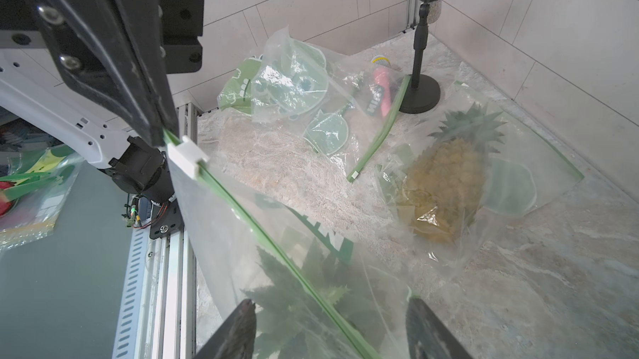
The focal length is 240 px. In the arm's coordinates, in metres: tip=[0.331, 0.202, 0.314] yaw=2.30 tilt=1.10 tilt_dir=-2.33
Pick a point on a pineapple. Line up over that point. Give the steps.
Pineapple: pixel (442, 189)
Where the gripper would land: (363, 345)
Gap right in the picture ≈ 0.121 m
Gap up in the picture ≈ 0.158 m
Picture right, in the arm's axes = (cos(yaw), sin(yaw)) = (cos(2.30), sin(2.30)) = (-0.666, 0.746)
Picture up, in the arm's axes = (-sin(yaw), cos(yaw)) = (-0.746, -0.666)
Move = gap right × picture right + gap up × picture up = 0.121 × (-0.666, 0.746) + 0.158 × (-0.746, -0.666) = (-0.198, -0.015) m
Target = tip + move = (0.331, 0.202) + (-0.198, -0.015) = (0.133, 0.187) m
Length of the move = √((-0.198)² + (-0.015)²) = 0.199 m
Lined up already (within 0.02 m)? 0.199 ≥ 0.02, so no
